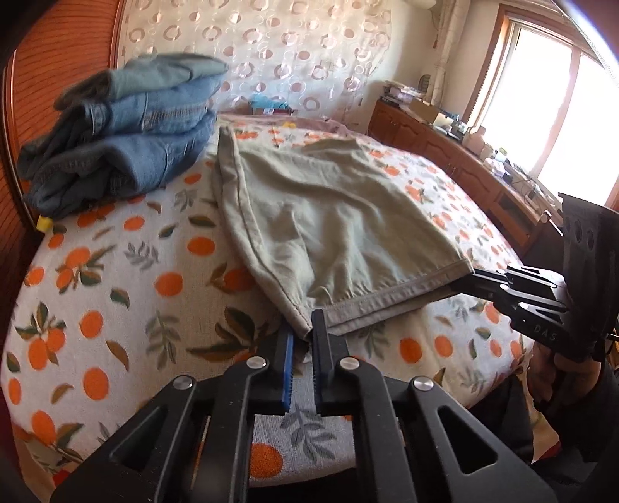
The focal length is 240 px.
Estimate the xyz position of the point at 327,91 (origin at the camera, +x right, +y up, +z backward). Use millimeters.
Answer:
(212, 1521, -1763)

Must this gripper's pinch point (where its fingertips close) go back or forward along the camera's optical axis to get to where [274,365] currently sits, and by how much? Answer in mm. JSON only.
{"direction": "back", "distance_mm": 48}

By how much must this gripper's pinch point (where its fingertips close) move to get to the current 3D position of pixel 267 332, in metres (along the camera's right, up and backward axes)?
(-0.022, -0.011, -0.012)

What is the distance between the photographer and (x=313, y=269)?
16.9 cm

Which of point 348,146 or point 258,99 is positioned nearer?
point 348,146

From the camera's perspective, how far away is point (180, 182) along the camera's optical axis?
0.743 ft

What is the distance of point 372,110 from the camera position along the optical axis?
1.999 m

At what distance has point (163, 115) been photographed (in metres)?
0.170

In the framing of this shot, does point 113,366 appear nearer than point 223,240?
Yes

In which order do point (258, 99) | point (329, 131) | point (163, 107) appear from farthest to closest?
point (258, 99), point (329, 131), point (163, 107)

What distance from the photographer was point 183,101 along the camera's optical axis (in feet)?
0.603

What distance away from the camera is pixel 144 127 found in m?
0.159

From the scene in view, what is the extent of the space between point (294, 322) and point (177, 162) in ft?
0.692

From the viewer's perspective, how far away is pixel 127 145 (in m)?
0.143

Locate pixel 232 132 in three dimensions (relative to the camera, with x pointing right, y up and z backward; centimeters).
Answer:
(-8.1, 14.3, -23.5)

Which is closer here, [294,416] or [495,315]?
[294,416]

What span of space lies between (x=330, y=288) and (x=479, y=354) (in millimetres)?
160

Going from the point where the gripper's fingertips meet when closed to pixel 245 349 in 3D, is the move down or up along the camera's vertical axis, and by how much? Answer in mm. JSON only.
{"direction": "down", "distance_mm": 19}

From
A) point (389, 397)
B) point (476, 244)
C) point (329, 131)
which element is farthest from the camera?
point (329, 131)

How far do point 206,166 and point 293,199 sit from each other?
12.5 centimetres

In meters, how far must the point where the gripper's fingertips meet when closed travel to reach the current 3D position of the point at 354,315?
0.036

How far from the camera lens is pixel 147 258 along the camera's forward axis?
15.6 centimetres

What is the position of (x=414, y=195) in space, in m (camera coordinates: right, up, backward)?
(0.173, 0.100, -0.336)

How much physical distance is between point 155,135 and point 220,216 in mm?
111

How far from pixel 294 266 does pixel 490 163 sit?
1669 mm

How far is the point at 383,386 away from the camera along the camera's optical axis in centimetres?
6.5
